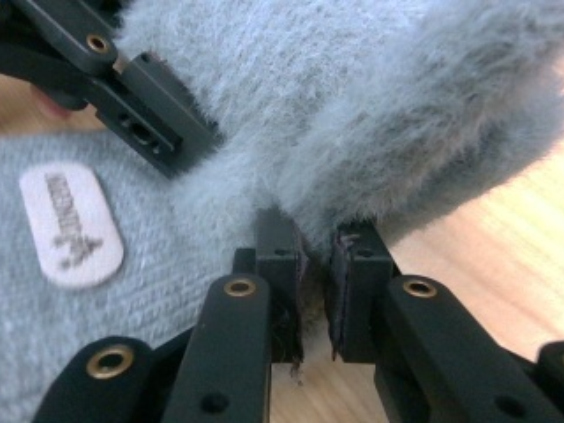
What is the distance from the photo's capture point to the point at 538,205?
155 mm

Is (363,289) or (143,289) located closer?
(363,289)

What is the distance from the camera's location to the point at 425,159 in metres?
0.08

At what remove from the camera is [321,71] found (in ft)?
0.28

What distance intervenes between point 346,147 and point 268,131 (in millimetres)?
22

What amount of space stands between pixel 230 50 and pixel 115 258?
0.07 metres

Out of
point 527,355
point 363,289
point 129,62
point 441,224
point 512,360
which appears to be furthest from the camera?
point 441,224

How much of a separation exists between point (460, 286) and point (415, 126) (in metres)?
0.09

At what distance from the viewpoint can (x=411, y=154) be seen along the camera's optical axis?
2.96 inches

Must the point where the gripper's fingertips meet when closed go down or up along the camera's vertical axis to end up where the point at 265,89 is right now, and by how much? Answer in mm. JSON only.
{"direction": "up", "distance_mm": 38}

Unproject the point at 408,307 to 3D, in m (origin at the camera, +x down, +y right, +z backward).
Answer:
(0.016, 0.021, -0.064)

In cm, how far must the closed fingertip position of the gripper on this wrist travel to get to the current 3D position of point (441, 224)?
6.9

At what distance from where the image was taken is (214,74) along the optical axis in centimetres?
9.5

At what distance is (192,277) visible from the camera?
4.27 inches

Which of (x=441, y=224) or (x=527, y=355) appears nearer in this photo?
(x=527, y=355)

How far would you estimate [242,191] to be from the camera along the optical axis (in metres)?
0.09

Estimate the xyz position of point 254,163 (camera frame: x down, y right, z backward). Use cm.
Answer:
(-1.1, -0.6, -8.8)

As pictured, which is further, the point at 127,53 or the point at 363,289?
the point at 127,53

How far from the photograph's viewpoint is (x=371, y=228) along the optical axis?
3.35 inches

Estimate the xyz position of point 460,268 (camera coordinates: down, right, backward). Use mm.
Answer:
(21, 66, -143)

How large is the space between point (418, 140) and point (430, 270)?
0.08 metres

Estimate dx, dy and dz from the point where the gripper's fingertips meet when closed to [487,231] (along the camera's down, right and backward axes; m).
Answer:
(0.001, 0.074, -0.038)

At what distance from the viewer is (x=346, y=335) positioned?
0.08 meters

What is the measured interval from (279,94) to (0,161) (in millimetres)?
131

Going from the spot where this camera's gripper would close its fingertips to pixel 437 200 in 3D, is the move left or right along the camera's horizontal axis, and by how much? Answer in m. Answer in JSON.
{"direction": "right", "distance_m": 0.031}

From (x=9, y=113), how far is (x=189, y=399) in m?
0.19

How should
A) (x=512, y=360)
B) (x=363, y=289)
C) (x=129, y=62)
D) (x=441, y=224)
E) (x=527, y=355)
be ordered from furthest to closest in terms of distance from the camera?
(x=441, y=224)
(x=527, y=355)
(x=129, y=62)
(x=363, y=289)
(x=512, y=360)
